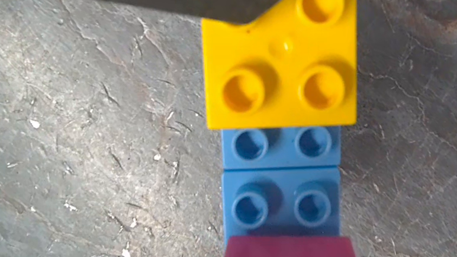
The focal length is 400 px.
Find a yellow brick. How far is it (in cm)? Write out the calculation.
Position in the image: (279, 66)
Endpoints: (202, 47), (355, 43)
Apparent span = sqrt((355 - 202)^2 + (47 - 43)^2) = 153 px
Actual span: about 3.2 cm
Depth = focal length * actual span / apparent span = 400 * 3.2 / 153 = 8.4 cm
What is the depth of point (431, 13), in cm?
17.7
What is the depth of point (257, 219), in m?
0.100
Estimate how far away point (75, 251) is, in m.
0.191
